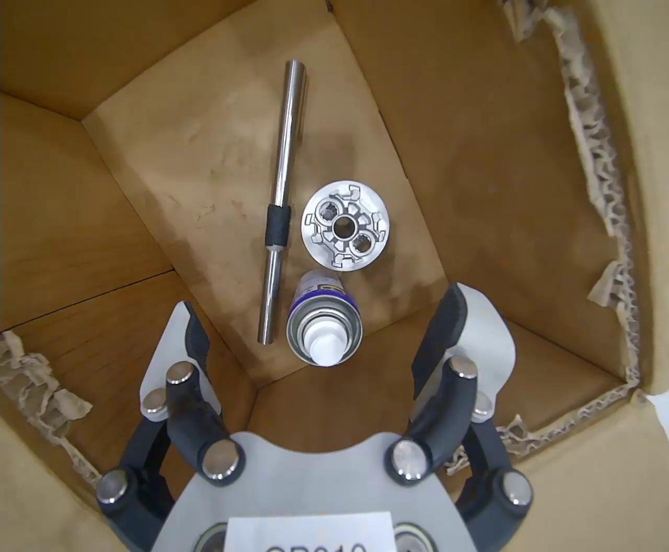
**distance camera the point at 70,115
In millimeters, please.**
181 mm.

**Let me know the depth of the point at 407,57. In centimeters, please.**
13.0 cm.

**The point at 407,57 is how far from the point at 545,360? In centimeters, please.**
17.8 cm.

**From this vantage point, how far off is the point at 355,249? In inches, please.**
6.9 in.

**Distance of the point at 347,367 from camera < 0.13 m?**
No.

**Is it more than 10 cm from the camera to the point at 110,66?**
Yes.

